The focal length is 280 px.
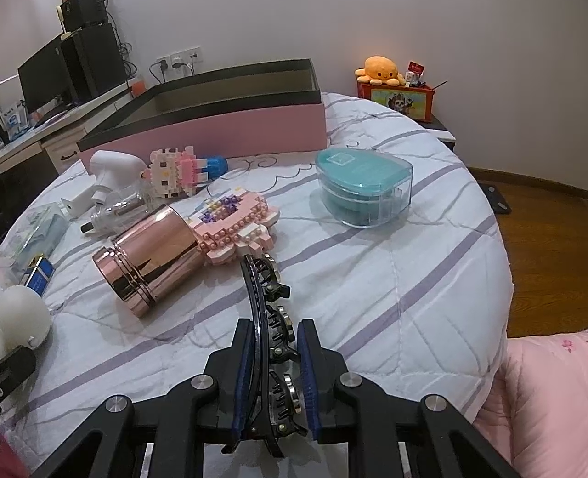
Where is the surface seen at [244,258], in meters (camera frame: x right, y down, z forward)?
(-0.024, 0.010, 0.139)

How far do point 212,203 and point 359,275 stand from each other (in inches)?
3.98

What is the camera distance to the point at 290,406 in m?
0.084

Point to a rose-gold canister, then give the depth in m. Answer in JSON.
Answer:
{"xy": [150, 260], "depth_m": 0.132}

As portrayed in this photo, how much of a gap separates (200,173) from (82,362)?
17.1 cm

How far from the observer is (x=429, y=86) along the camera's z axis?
117.4 cm

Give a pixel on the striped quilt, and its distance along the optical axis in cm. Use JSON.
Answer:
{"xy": [417, 292], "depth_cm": 13.8}

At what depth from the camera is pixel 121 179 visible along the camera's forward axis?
21.6cm

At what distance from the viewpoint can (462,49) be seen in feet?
3.268

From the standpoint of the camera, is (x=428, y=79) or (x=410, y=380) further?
(x=428, y=79)

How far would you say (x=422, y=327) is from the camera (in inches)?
4.85

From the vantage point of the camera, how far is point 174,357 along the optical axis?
0.122 m

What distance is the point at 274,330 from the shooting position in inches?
4.60

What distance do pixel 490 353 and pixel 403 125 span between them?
10.55 inches

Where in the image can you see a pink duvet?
(578, 402)

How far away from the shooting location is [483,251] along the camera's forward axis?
0.155m

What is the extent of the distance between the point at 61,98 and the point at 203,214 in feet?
5.972

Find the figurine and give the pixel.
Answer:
(13, 315)

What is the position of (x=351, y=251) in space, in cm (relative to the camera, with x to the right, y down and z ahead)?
(3.4, 0.7, 16.4)

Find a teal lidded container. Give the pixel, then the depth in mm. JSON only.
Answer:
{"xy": [364, 191], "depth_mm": 162}

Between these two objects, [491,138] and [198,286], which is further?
[491,138]
